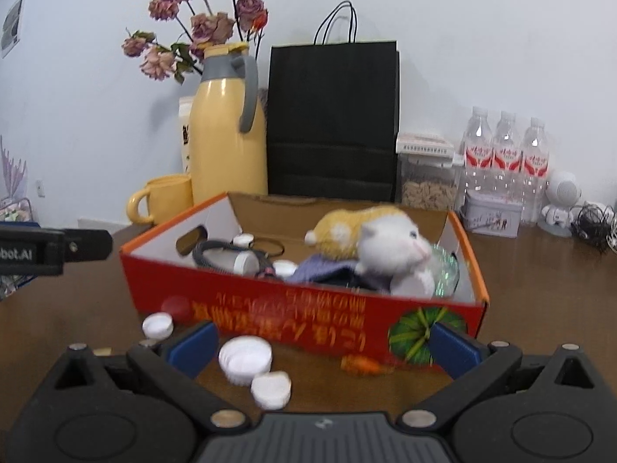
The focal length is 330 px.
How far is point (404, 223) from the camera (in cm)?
28.0
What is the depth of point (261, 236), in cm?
48.5
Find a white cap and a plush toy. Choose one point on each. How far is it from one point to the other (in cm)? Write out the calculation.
White cap: pixel (158, 326), depth ≈ 26.9 cm
Plush toy: pixel (335, 233), depth ≈ 32.8 cm
Difference across the image ≈ 18.8 cm
Depth difference = 32.8 - 26.9 = 5.9 cm
Distance = √(difference across the image² + depth difference²) = √(18.8² + 5.9²) = 19.7 cm
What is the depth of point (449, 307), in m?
0.213
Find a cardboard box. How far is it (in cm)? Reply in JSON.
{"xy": [316, 318], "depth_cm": 24.2}
